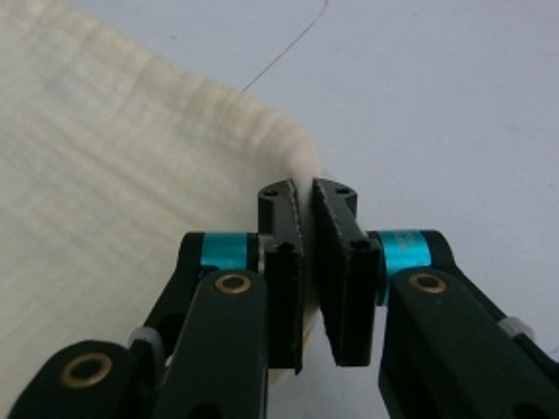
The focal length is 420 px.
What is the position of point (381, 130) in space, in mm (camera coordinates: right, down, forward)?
(35, -27, 148)

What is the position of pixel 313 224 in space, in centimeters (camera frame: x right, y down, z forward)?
(0.8, 0.3, 10.1)

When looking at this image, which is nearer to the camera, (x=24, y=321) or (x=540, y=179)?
(x=24, y=321)

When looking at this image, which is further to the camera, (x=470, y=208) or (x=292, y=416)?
(x=470, y=208)

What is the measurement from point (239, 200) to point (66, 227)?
0.058 metres

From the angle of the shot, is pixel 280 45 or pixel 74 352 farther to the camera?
pixel 280 45

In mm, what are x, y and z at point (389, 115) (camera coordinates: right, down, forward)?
(39, -34, 152)

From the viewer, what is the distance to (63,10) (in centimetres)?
17.0

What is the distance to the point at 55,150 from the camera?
0.460 feet

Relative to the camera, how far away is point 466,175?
0.142 m

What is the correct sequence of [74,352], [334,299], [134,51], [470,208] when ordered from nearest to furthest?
[74,352], [334,299], [470,208], [134,51]

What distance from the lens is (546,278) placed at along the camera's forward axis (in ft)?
0.417

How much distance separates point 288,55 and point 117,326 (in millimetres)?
115

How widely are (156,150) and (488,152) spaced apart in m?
0.110

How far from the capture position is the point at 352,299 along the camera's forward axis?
79 millimetres

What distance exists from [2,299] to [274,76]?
0.380 ft

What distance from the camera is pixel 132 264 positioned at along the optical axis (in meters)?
0.109

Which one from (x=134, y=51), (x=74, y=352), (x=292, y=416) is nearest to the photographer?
(x=74, y=352)

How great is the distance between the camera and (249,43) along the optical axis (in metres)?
0.165

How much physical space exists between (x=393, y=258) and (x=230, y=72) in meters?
0.107

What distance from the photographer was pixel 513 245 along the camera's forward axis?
13.1 centimetres

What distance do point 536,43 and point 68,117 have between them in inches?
7.13

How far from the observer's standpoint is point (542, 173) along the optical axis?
14.3 cm
